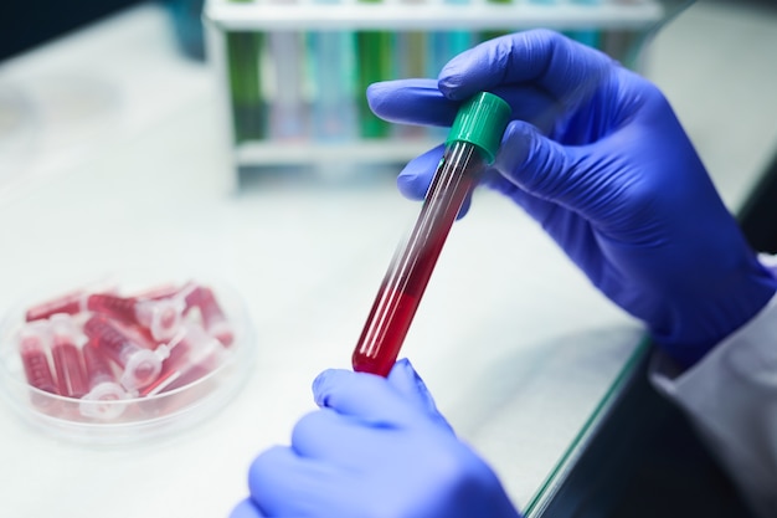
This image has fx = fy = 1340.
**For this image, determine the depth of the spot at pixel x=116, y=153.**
25.5 in

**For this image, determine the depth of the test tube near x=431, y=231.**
17.7 in

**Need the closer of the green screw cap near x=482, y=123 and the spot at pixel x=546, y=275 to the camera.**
The green screw cap near x=482, y=123

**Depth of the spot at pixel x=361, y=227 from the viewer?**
23.6 in

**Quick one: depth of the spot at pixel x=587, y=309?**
21.8 in

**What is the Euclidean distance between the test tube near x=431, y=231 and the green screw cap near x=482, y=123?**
1.6 in

